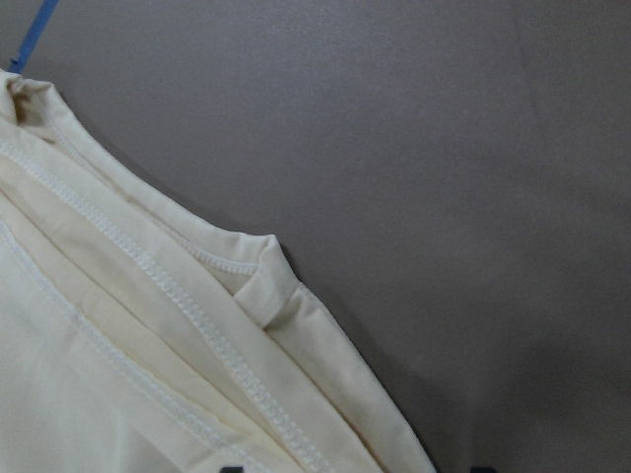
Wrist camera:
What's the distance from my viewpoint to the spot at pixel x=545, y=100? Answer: The depth is 5.9 inches.
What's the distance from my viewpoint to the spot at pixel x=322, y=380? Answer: The depth is 6.5 inches.
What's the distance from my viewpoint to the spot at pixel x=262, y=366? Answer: The depth is 6.7 inches.
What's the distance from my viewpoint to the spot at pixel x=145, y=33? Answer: The depth is 8.4 inches.
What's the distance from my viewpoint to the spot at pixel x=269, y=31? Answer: The depth is 7.4 inches.
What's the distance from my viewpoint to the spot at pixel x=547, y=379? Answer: The depth is 5.6 inches.
